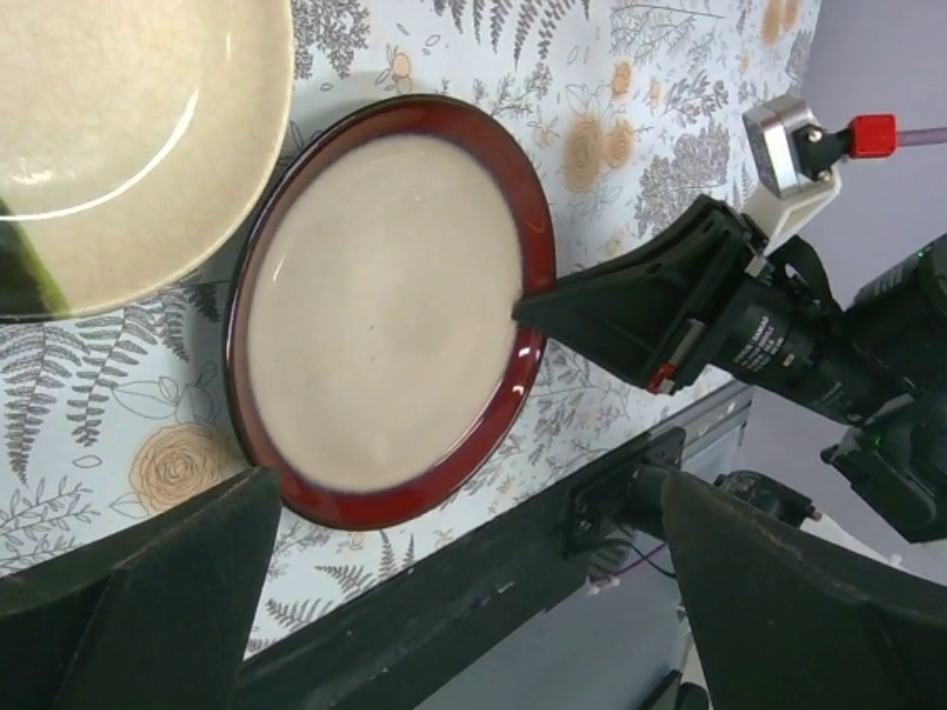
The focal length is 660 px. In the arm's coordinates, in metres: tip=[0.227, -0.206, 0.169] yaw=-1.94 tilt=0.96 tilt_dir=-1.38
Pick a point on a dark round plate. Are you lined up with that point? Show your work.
Dark round plate: at (430, 115)
Where the gripper would land if it went straight down: (153, 345)
Gap right in the picture ≈ 0.123 m
Gap up in the picture ≈ 0.076 m
Picture right, in the arm's axes = (cos(yaw), sin(yaw)) = (cos(-1.94), sin(-1.94)) = (-0.361, -0.933)
Picture up, in the arm's axes = (-sin(yaw), cos(yaw)) = (0.933, -0.361)
Move = gap right × picture right + gap up × picture up = 0.123 × (-0.361, -0.933) + 0.076 × (0.933, -0.361) = (0.027, -0.142) m
Target = tip + move = (0.227, -0.206) + (0.027, -0.142) = (0.254, -0.348) m
Distance to move = √(0.027² + (-0.142)²) = 0.145 m
Lined up (within 0.02 m)? 0.145 ≥ 0.02, so no
